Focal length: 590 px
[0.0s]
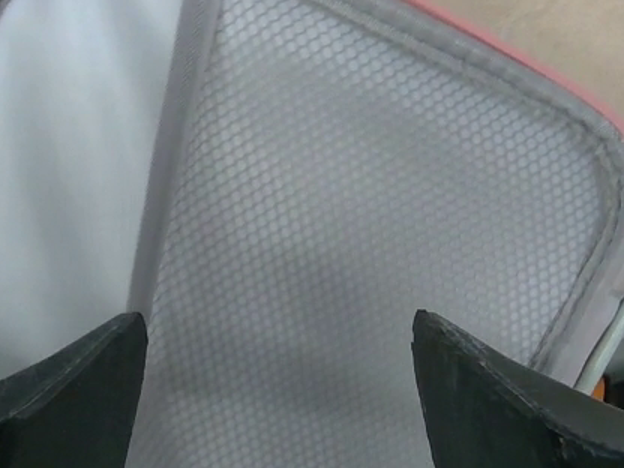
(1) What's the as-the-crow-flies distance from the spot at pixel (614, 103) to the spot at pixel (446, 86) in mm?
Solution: My estimate is 146 mm.
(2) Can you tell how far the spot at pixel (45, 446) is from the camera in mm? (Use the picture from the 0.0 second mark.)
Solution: The spot at pixel (45, 446) sits about 85 mm away.
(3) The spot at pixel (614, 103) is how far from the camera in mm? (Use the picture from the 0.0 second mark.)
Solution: Roughly 291 mm from the viewpoint.
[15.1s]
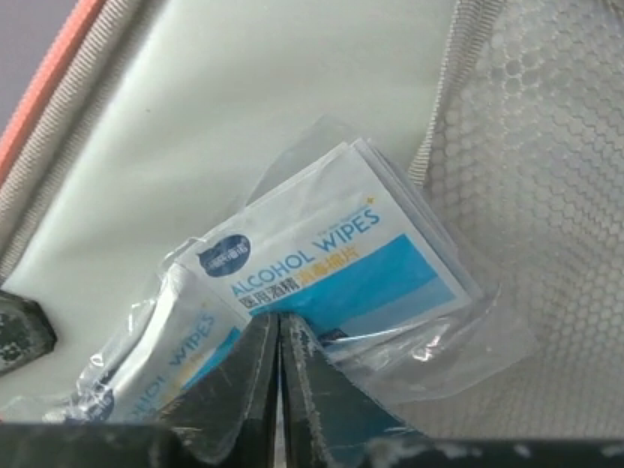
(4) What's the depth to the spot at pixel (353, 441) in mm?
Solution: That's 71 mm.
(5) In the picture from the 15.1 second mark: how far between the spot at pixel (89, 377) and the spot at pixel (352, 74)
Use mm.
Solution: The distance is about 94 mm.
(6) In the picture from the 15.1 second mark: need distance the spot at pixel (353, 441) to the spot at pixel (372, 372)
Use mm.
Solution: That's roughly 70 mm.
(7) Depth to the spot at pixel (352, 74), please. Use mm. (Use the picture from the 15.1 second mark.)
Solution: Its depth is about 125 mm.
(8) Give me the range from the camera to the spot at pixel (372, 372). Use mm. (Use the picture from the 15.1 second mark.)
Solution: Depth: 140 mm.
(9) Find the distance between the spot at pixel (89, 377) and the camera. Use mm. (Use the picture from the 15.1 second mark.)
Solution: 140 mm, roughly.
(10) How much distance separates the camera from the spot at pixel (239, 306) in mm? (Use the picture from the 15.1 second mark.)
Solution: Depth: 132 mm.
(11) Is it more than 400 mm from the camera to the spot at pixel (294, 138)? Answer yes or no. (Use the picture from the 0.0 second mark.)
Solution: no
